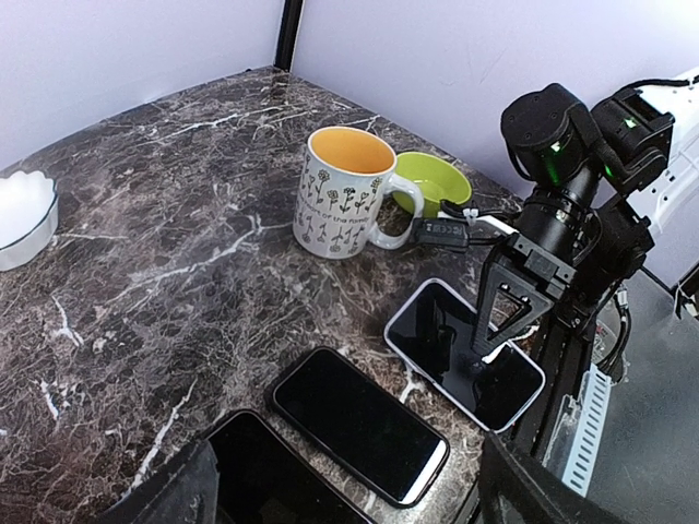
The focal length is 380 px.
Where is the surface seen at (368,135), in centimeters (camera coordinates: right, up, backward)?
(2.9, 13.2, -37.2)

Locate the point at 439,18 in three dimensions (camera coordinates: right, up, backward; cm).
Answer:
(18.4, 45.5, -57.6)

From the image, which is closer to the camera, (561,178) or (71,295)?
(561,178)

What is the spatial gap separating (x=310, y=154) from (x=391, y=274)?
0.16 metres

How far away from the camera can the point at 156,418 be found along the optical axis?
0.26 m

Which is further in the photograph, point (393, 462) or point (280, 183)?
point (280, 183)

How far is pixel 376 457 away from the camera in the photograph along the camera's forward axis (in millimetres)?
270

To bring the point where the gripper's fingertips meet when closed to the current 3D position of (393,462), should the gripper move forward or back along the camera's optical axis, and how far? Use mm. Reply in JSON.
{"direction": "forward", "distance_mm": 177}

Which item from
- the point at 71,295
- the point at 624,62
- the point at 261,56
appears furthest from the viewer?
the point at 261,56

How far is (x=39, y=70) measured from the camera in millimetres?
380

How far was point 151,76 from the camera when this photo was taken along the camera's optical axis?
567mm

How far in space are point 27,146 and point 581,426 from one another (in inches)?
33.44

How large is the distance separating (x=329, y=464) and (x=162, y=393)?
0.483ft

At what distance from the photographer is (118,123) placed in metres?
0.51

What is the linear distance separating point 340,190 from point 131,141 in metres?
0.36

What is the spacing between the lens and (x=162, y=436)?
0.818ft

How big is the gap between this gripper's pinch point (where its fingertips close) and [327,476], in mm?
202

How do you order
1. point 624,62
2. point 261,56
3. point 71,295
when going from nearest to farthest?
point 71,295, point 624,62, point 261,56

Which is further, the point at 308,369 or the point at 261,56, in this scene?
the point at 261,56

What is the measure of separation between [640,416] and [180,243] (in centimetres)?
59.5

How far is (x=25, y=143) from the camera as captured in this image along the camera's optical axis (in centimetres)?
42.5

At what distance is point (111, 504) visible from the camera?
0.661 ft

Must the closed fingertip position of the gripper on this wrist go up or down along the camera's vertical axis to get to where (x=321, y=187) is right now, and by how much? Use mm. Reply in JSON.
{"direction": "up", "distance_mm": 123}

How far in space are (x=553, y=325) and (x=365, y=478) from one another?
0.30m

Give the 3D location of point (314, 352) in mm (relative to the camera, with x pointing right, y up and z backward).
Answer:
(-23, -77, -318)

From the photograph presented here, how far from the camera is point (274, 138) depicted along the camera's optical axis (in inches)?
21.75

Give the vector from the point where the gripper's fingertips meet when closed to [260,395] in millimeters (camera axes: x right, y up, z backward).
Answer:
(-69, -56, -201)
